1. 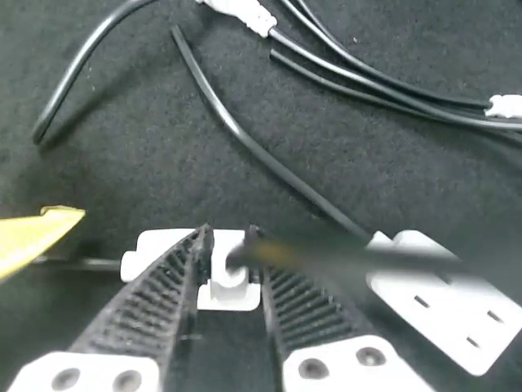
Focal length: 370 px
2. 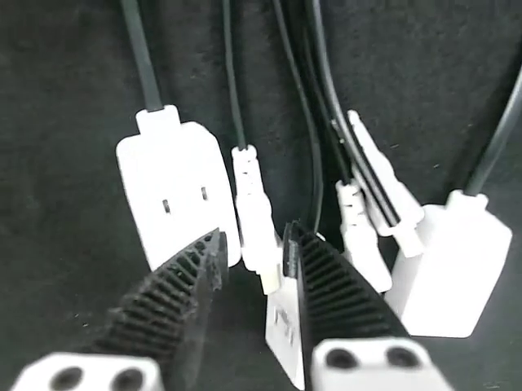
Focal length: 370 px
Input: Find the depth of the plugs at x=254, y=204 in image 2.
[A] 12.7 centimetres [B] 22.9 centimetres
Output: [A] 12.7 centimetres
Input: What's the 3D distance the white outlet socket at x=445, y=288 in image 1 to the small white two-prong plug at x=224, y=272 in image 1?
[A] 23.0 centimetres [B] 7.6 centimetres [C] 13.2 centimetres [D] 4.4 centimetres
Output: [B] 7.6 centimetres
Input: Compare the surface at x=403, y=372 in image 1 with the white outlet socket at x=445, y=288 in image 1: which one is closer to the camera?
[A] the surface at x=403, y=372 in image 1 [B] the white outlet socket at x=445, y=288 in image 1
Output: [A] the surface at x=403, y=372 in image 1
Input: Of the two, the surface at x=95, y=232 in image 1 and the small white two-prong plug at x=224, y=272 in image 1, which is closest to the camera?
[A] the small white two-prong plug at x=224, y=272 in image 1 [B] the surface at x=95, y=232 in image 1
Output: [A] the small white two-prong plug at x=224, y=272 in image 1
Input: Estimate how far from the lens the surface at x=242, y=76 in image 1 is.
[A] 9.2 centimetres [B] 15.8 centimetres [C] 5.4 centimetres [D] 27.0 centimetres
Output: [B] 15.8 centimetres
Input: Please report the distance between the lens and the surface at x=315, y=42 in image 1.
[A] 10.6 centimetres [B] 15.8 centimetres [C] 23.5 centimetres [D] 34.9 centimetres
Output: [B] 15.8 centimetres
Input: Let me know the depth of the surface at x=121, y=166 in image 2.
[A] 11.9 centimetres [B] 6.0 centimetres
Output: [A] 11.9 centimetres
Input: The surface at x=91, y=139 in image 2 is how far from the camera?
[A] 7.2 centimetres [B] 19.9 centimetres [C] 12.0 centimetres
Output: [C] 12.0 centimetres
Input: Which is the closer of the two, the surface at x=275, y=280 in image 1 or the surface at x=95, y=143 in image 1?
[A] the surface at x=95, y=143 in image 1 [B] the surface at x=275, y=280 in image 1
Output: [B] the surface at x=275, y=280 in image 1
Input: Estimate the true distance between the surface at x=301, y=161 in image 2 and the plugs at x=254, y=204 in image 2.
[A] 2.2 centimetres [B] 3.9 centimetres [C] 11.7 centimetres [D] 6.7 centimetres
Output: [A] 2.2 centimetres
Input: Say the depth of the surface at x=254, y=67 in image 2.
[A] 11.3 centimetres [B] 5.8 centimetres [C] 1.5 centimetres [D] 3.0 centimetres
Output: [A] 11.3 centimetres
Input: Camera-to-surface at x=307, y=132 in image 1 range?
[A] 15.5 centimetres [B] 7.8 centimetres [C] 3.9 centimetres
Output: [A] 15.5 centimetres
